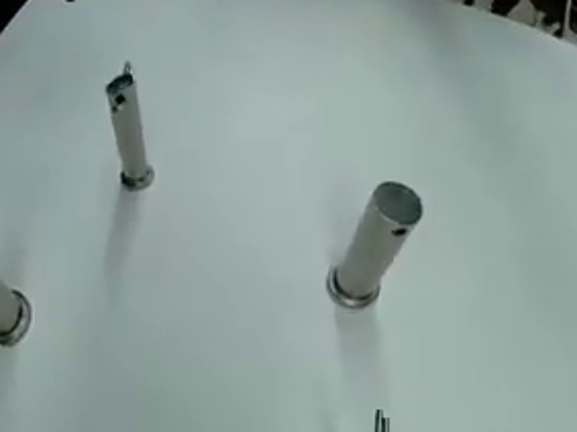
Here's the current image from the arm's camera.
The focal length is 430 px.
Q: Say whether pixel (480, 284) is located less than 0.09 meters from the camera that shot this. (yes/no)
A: No.
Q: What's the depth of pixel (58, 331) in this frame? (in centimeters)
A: 17.3 centimeters.
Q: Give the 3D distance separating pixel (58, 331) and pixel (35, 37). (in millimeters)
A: 289 millimeters.
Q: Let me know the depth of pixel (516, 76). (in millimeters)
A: 370 millimeters.
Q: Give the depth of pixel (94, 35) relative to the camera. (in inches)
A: 12.5 inches.
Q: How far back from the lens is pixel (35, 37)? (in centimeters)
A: 31.8 centimeters.
